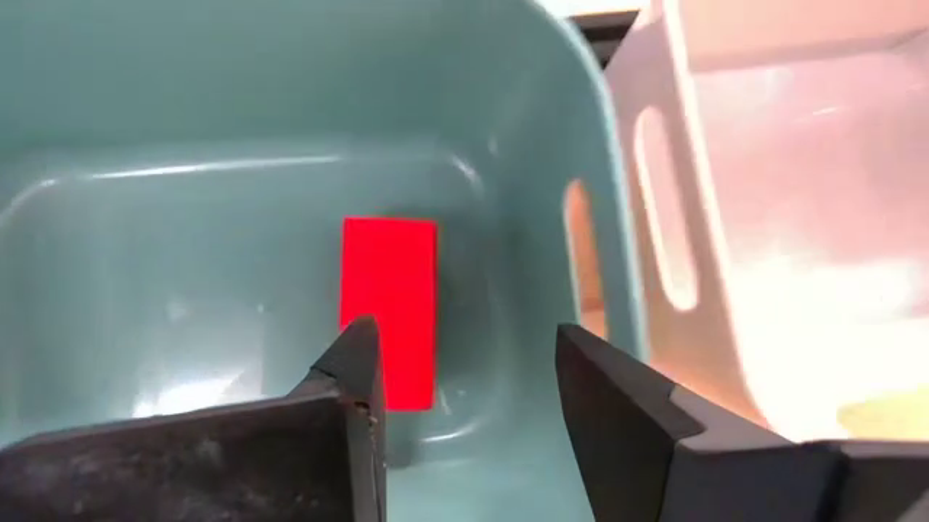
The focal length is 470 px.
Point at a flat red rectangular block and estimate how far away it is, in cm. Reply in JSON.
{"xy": [388, 311], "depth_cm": 14.7}
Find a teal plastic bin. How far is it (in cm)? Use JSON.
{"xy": [176, 87], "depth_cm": 13.6}
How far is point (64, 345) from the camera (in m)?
0.159
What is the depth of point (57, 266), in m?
0.160
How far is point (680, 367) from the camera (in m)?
0.144
